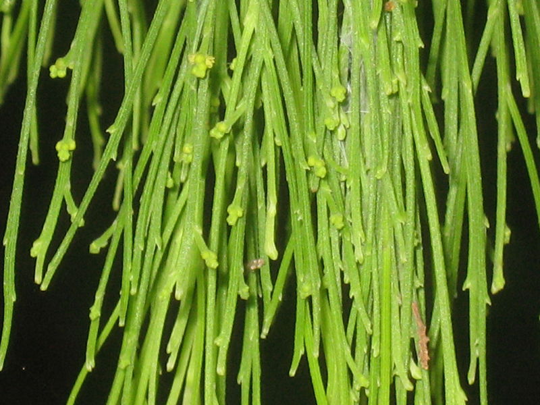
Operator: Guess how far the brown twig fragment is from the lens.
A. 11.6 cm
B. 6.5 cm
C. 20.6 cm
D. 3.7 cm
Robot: C
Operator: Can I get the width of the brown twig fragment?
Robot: 0.2 cm.
